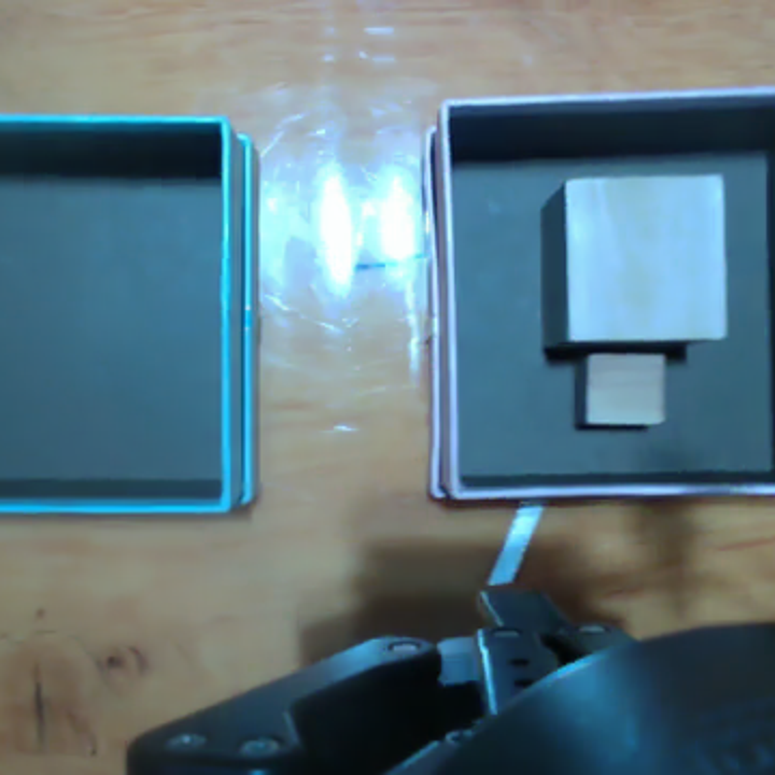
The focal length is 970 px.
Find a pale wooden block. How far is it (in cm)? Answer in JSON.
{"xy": [646, 222], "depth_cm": 36.2}
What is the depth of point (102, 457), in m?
0.431
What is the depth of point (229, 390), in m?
0.359
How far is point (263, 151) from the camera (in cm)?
43.2
